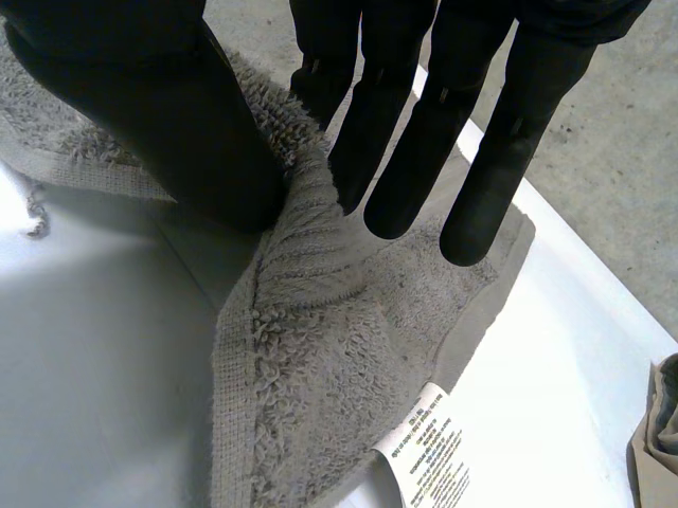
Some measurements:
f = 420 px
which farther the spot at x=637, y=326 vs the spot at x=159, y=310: The spot at x=637, y=326.
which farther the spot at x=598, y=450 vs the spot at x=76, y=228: The spot at x=598, y=450.
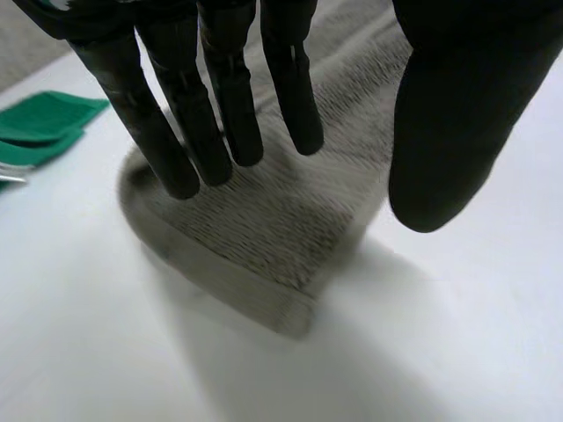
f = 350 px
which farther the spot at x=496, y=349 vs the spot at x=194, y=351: The spot at x=194, y=351.
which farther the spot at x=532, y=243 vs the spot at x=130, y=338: The spot at x=130, y=338.
